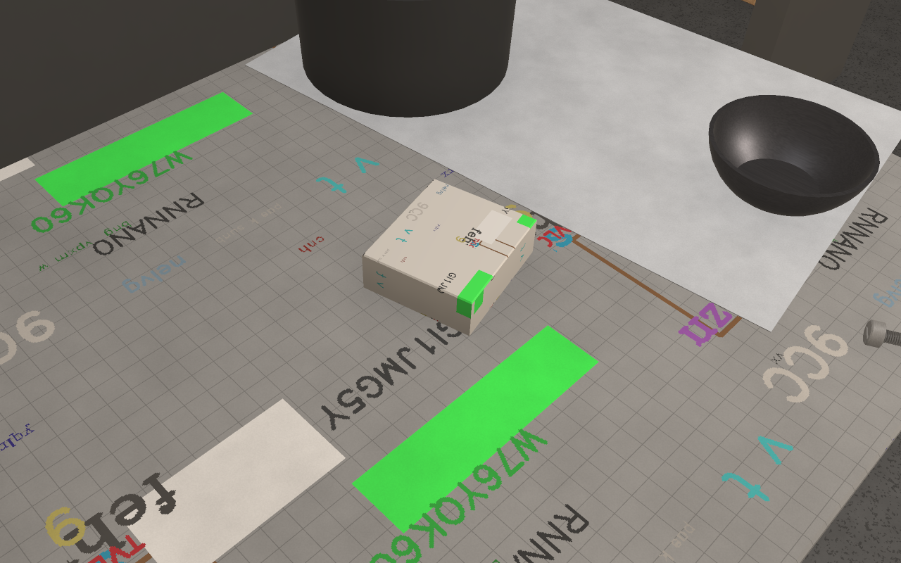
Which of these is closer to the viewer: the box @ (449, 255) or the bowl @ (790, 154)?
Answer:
the box
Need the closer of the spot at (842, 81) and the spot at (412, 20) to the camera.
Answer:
the spot at (412, 20)
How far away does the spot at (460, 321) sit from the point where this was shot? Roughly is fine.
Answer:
about 50 cm
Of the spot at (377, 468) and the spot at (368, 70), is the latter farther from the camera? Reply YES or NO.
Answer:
YES
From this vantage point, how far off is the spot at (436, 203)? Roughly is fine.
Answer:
about 54 cm
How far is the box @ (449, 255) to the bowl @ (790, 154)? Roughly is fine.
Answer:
about 28 cm
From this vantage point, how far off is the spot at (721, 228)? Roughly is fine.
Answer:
about 58 cm
